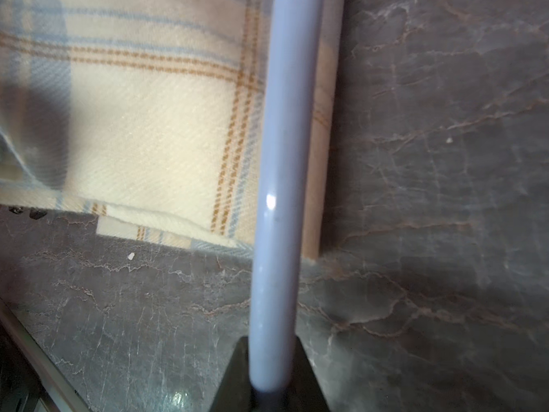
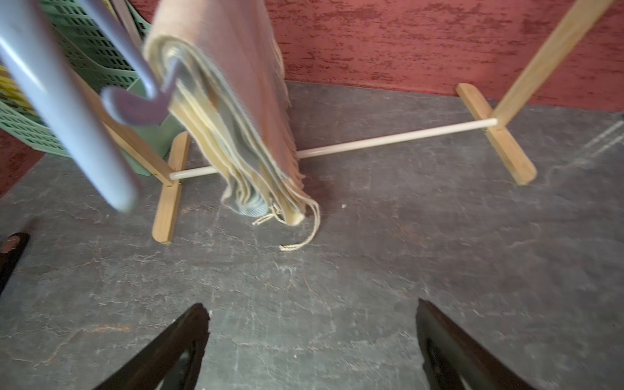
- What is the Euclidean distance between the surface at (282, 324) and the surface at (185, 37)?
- 29.4 cm
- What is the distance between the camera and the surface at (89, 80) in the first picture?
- 10.9 cm
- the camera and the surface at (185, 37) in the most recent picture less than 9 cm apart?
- no
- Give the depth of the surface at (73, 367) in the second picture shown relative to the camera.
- 28.2 cm
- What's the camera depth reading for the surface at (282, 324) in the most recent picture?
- 28.4 cm
